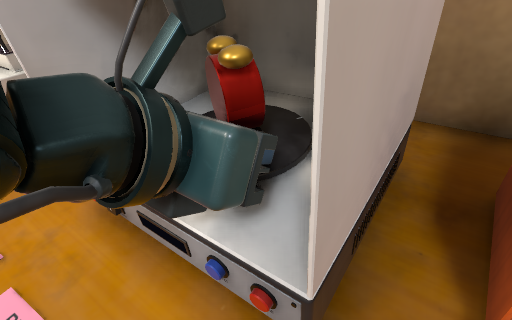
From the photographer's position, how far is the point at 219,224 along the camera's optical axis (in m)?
0.238

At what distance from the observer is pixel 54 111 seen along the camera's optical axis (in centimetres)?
11.4

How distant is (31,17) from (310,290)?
1.135 feet

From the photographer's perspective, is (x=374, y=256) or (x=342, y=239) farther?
(x=374, y=256)

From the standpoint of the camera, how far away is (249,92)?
271 millimetres

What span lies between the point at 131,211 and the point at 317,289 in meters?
0.217

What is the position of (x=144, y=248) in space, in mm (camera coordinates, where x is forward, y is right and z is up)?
(316, -124, -99)

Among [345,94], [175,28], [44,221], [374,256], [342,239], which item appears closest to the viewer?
[345,94]

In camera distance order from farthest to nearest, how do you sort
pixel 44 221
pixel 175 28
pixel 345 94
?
pixel 44 221 → pixel 175 28 → pixel 345 94

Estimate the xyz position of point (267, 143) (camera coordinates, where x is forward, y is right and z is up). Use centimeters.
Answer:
(17.3, 0.7, 1.0)

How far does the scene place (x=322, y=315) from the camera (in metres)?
0.227

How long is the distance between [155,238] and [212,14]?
0.804 ft

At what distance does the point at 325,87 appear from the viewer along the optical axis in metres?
0.100

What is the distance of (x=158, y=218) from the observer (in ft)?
0.881

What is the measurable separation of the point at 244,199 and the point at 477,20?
42.4cm

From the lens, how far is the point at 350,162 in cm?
16.0

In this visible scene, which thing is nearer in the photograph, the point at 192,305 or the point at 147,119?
the point at 147,119

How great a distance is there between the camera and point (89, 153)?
116mm

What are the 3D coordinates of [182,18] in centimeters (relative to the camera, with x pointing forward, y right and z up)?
(13.6, -3.5, 6.8)

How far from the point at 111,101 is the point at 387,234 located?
0.292 metres

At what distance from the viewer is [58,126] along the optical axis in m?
0.111

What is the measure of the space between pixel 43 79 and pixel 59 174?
0.042 metres
